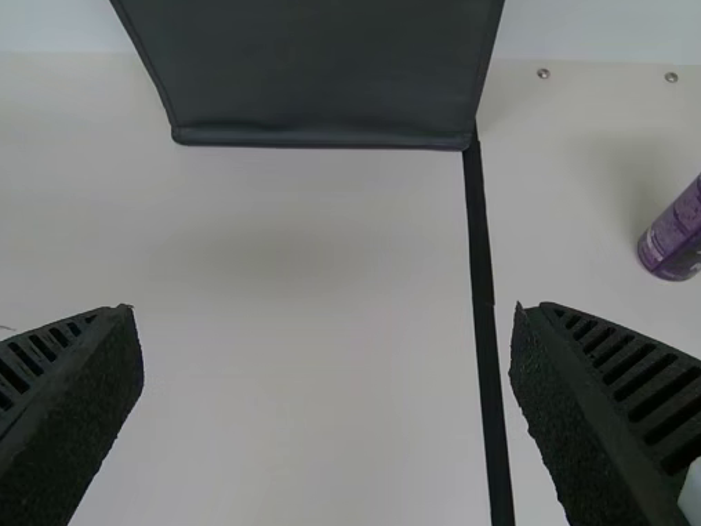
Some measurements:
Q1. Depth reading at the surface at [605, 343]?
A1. ~0.093 metres

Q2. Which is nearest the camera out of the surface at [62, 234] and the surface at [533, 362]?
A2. The surface at [533, 362]

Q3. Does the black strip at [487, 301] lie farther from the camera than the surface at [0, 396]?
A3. Yes

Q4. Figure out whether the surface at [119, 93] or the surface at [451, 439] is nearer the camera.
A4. The surface at [451, 439]

